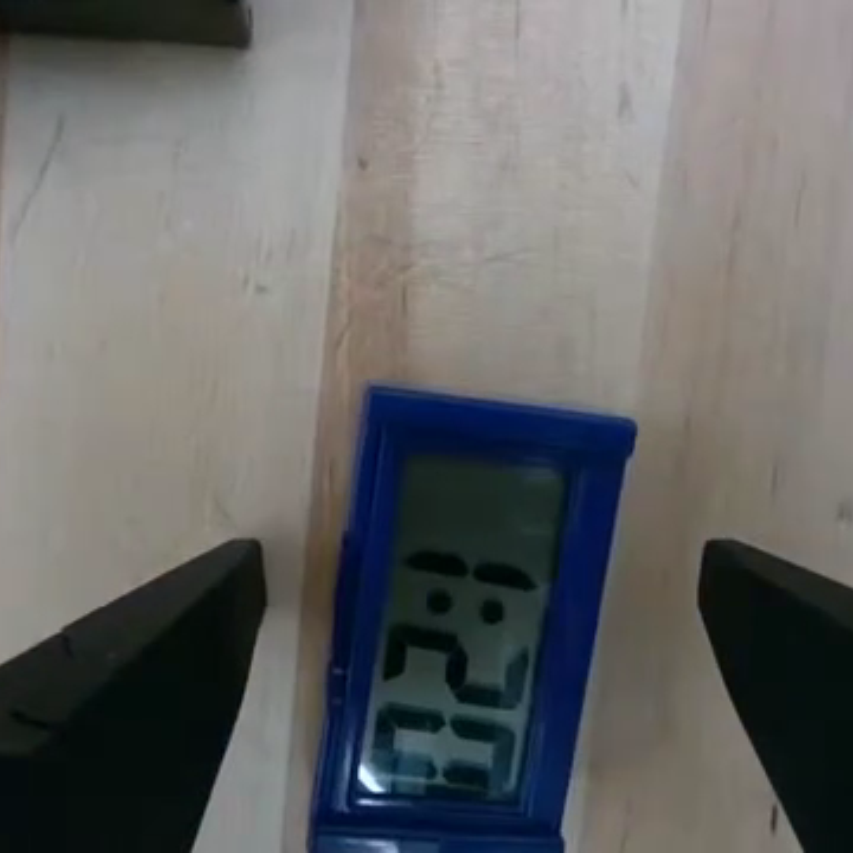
Q1. Give the up/down error between the gripper's forward axis and the dark blue digital clock near (489, 477), measured in the wrist camera view. Use meters.
A1. up by 0.020

